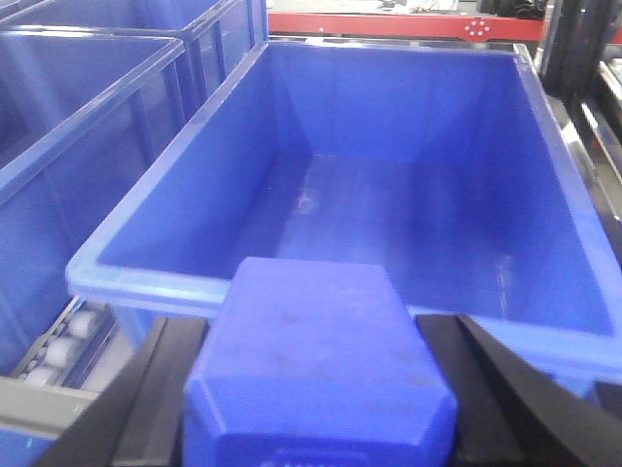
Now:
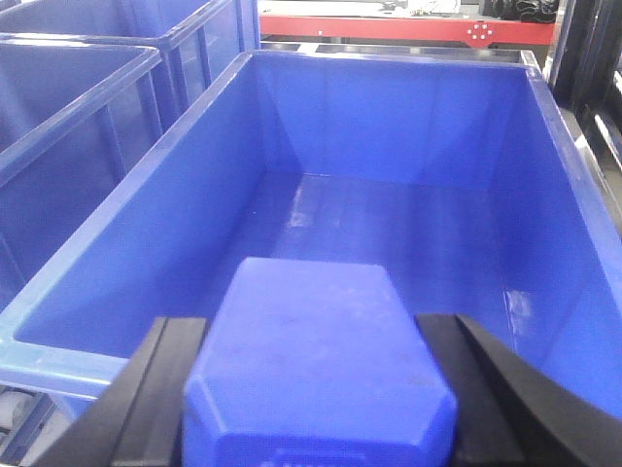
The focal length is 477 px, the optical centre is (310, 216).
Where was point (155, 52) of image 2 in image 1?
[180, 42]
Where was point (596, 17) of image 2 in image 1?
[583, 10]
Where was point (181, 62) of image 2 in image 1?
[200, 53]
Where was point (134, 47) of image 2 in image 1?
[159, 38]
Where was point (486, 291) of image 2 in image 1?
[478, 253]
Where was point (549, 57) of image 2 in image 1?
[539, 49]
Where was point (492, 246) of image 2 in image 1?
[484, 216]
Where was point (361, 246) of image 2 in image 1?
[366, 217]
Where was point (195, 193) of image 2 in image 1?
[222, 165]
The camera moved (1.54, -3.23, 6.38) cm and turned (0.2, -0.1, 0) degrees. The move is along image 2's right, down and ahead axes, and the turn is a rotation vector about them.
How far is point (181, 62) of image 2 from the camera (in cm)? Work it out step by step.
Same point in image 1: (200, 53)
Lens distortion: small
Corrected for the turn = (200, 53) rotated by (-0.2, 0.1, 0) degrees = (201, 55)
Shift in x = 201 - 181 = 20 px
Pixels from centre = 201 - 310 = -109 px
Depth = (focal length · move right - pixels from centre · move ahead) / shift = (477 · 1.54 - (-109) · 6.38) / 20 = (734.58 - (-695.42)) / 20 = 1430 / 20 = 71.5 cm
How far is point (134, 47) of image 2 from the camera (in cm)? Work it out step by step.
Same point in image 1: (159, 38)
Lens distortion: small
Corrected for the turn = (159, 38) rotated by (-0.2, 0.1, 0) degrees = (160, 40)
Shift in x = 160 - 134 = 26 px
Pixels from centre = 160 - 310 = -150 px
Depth = (focal length · move right - pixels from centre · move ahead) / shift = (477 · 1.54 - (-150) · 6.38) / 26 = (734.58 - (-957)) / 26 = 1691.58 / 26 = 65.1 cm
